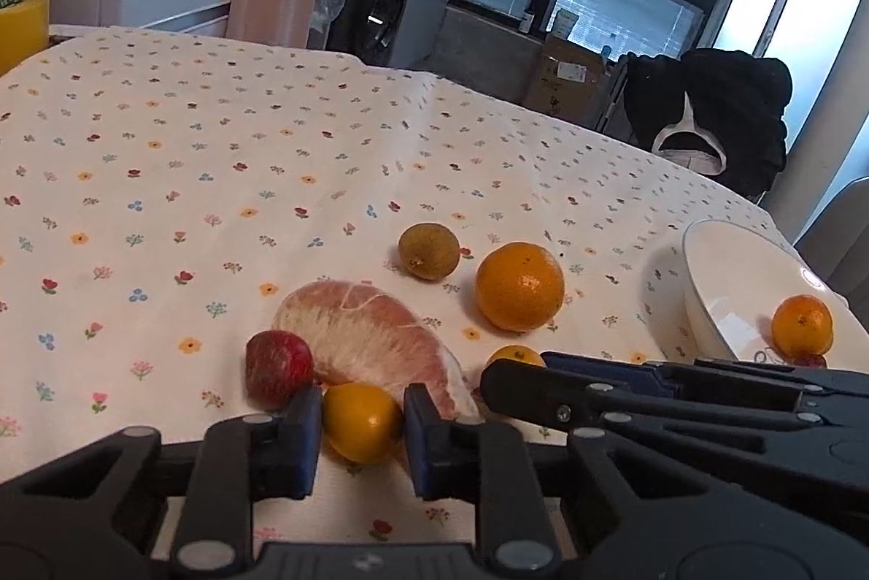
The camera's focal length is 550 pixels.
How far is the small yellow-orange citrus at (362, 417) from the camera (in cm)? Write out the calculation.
Physical size ≈ 2.3 cm
Endpoints: (362, 383), (362, 465)
Size in pixels = 465 − 383 = 82 px
Depth = focal length × physical size ÷ size in pixels = 550 × 2.3 ÷ 82 = 15.4 cm
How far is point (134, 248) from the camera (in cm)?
21.8
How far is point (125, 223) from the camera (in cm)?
22.9
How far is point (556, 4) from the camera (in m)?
2.402
